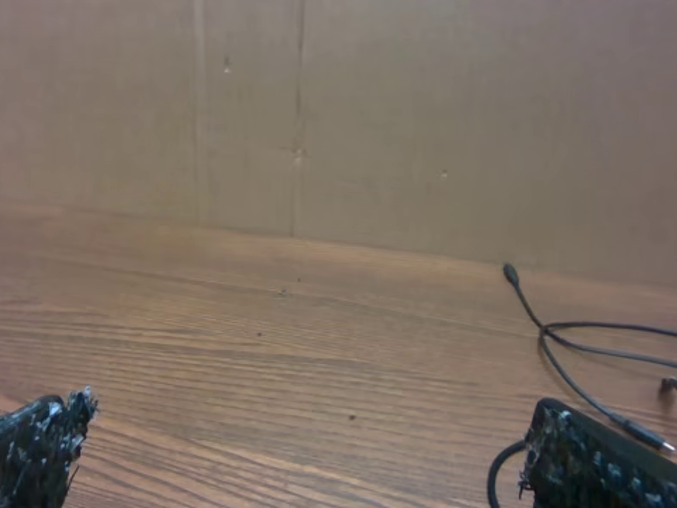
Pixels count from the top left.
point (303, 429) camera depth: 33.7 centimetres
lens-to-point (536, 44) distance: 52.1 centimetres
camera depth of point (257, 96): 59.5 centimetres
